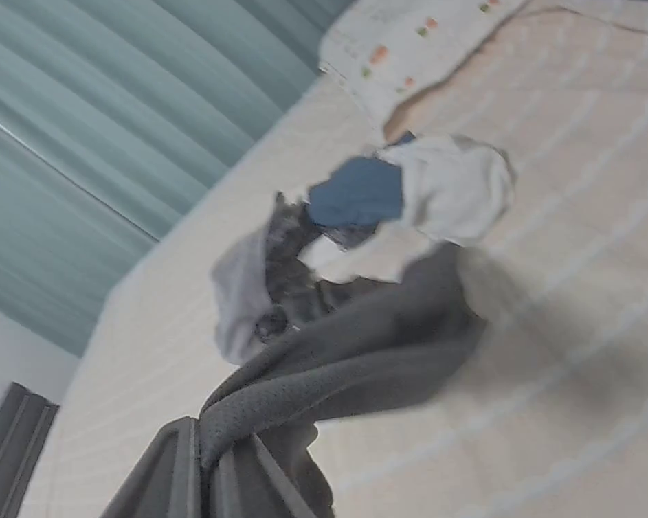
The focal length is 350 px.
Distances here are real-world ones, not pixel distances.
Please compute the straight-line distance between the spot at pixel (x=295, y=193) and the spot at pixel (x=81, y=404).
1.037 meters
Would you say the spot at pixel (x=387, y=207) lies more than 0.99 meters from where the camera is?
No
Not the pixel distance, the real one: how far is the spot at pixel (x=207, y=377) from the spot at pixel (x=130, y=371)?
0.422 meters
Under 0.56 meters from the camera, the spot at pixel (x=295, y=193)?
No
